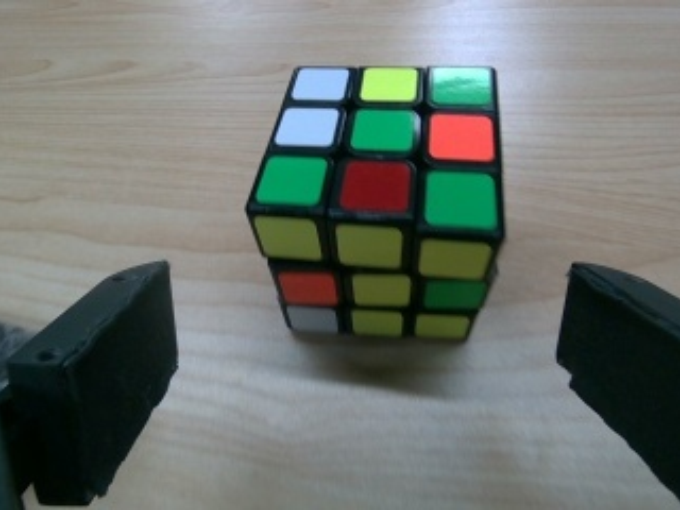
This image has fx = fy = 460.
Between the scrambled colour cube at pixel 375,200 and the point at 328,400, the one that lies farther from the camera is the point at 328,400.
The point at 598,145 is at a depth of 0.18 metres.
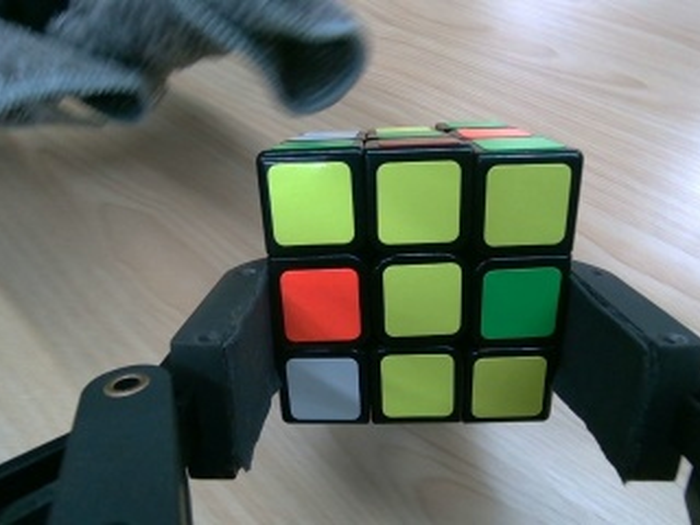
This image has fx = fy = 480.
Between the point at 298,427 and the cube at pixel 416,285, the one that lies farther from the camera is the point at 298,427.
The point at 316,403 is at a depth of 0.09 metres.
